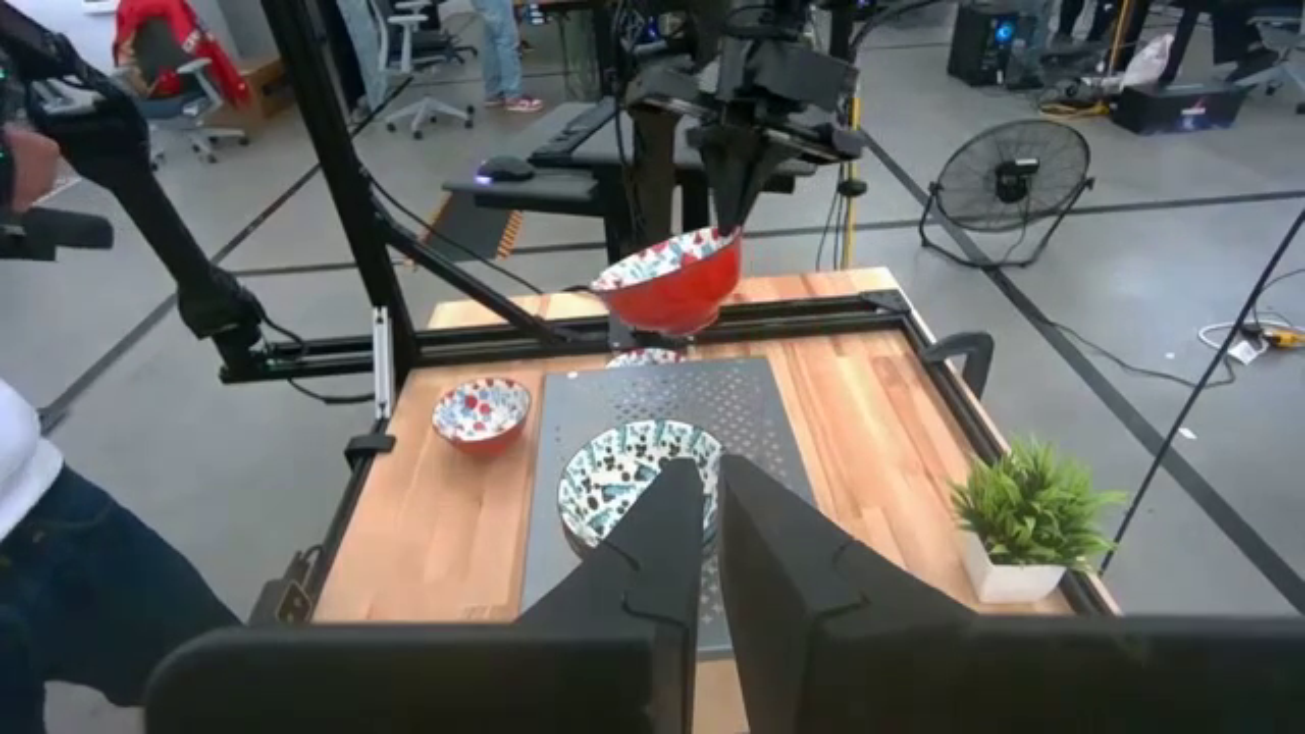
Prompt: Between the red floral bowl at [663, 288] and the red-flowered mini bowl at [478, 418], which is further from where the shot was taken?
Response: red-flowered mini bowl

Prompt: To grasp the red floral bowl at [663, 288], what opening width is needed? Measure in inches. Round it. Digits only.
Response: 4

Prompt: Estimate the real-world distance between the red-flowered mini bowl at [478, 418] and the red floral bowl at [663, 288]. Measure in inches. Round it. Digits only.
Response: 16

